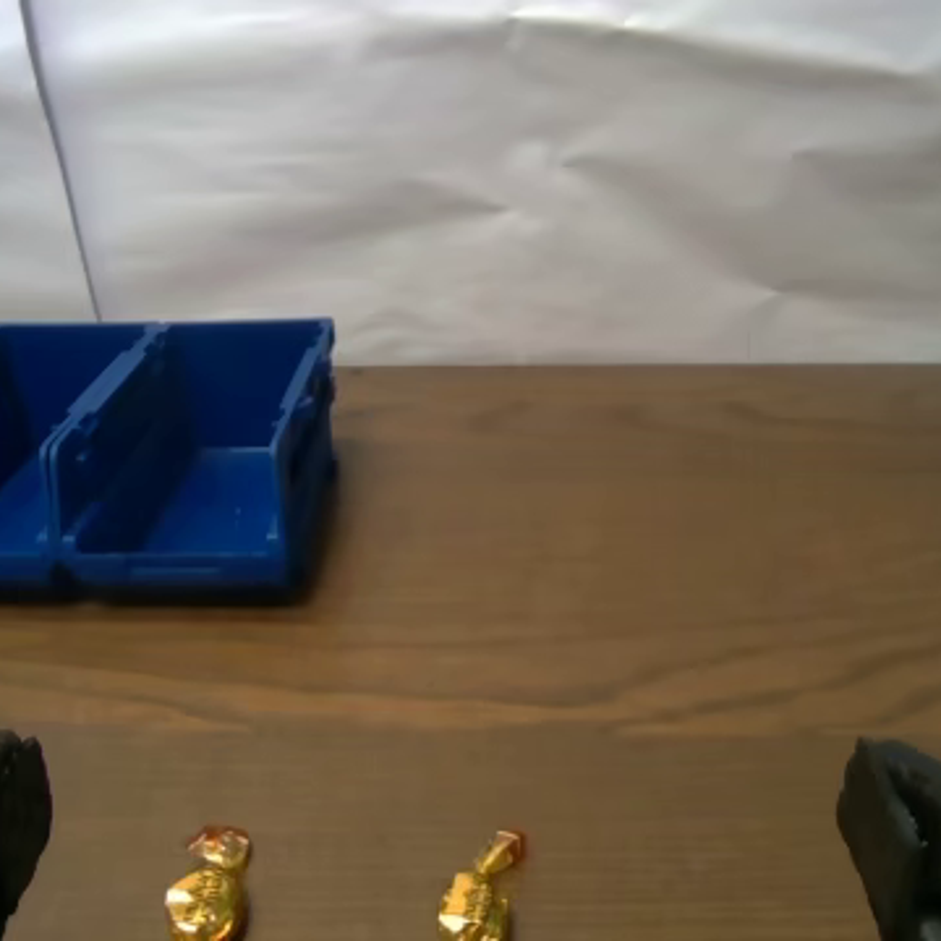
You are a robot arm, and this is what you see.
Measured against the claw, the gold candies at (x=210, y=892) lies left.
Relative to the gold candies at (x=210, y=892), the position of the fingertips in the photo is higher.
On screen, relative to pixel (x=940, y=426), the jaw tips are lower.
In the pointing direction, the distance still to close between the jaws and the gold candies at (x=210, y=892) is 9.5 centimetres.
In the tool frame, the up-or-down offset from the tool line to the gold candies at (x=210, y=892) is 16.2 centimetres down.
